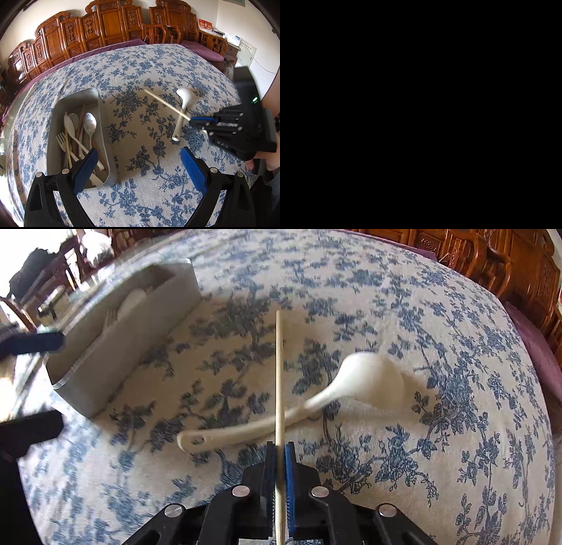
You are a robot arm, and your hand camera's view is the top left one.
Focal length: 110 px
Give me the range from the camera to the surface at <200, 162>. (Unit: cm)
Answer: 7.9
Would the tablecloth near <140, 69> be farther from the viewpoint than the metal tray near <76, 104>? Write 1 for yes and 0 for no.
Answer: 1
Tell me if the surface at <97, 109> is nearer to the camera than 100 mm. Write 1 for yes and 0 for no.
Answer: 0
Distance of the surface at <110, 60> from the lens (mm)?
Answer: 426
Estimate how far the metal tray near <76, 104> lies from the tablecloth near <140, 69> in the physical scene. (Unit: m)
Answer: 0.241
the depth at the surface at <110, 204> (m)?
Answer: 0.135
